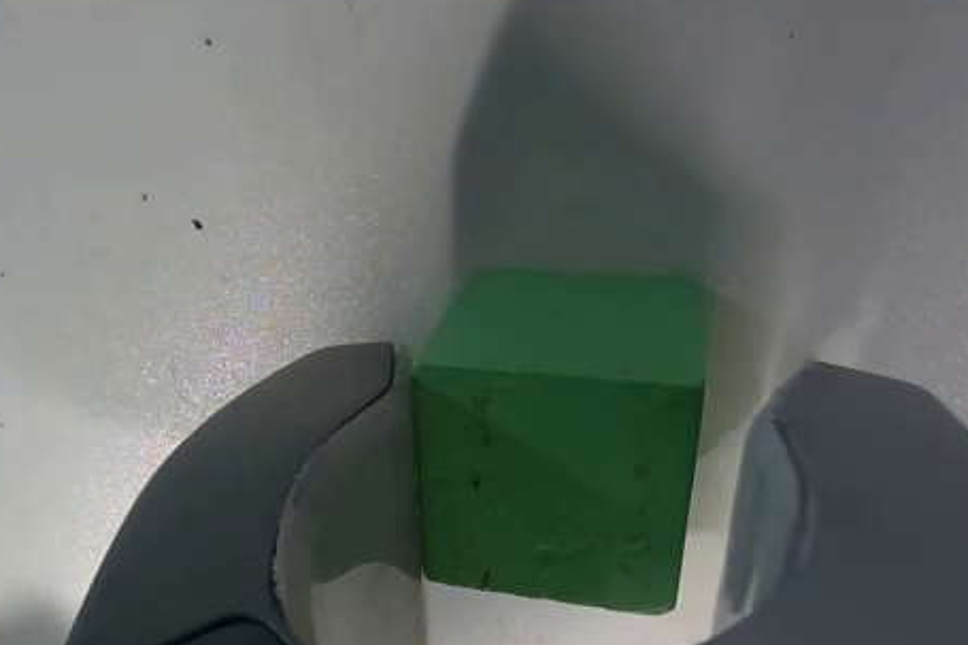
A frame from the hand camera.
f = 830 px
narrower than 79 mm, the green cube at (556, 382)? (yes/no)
Yes

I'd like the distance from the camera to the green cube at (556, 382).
105 mm

